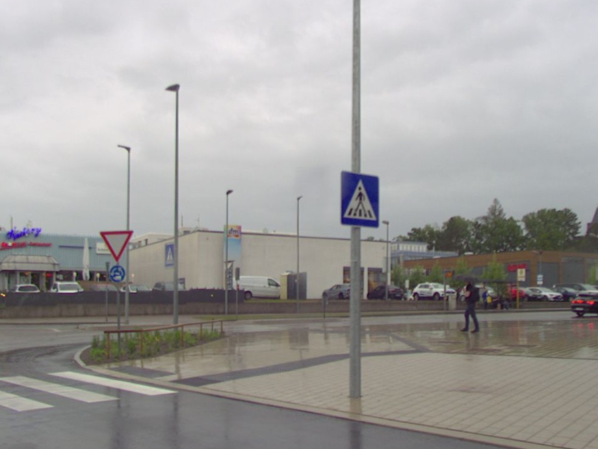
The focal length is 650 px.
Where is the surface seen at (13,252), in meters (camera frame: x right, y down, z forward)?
(-25.69, 2.41, 56.97)

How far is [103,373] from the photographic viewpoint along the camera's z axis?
477 inches

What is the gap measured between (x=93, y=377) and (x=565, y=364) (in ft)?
27.1

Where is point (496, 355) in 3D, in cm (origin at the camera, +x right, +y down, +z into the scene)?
(374, 242, 1234)

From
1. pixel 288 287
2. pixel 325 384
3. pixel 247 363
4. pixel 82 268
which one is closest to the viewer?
pixel 325 384

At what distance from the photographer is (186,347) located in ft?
58.3

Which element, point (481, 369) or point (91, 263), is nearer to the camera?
point (481, 369)

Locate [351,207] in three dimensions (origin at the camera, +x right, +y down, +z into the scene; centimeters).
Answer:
(72, -22, 912)

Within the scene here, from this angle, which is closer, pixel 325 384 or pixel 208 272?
pixel 325 384

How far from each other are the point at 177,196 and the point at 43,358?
22.8 meters

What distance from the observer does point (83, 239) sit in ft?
197

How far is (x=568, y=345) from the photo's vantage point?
46.0 feet

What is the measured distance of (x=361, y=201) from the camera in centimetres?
922

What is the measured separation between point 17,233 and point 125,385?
171 feet

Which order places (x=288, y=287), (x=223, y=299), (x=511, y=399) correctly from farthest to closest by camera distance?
1. (x=288, y=287)
2. (x=223, y=299)
3. (x=511, y=399)

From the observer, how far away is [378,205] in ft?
30.8

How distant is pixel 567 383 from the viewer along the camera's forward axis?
9.35 metres

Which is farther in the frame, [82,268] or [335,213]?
[82,268]

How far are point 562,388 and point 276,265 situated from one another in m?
56.6

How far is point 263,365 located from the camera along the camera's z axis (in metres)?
12.4

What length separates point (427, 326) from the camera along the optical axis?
55006 millimetres

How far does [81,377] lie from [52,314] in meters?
30.2

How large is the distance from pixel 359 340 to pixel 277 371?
20.4 feet
